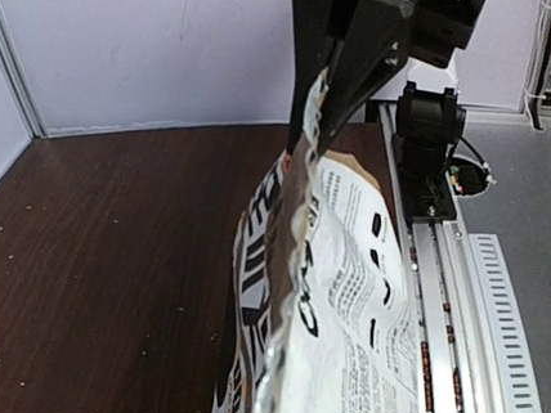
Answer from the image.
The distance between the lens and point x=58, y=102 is 82 centimetres.
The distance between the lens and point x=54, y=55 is 76 centimetres.
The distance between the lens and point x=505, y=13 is 62 centimetres.
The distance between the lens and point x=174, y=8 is 68 centimetres.
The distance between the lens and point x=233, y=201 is 60 centimetres.
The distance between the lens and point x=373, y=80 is 18 centimetres.
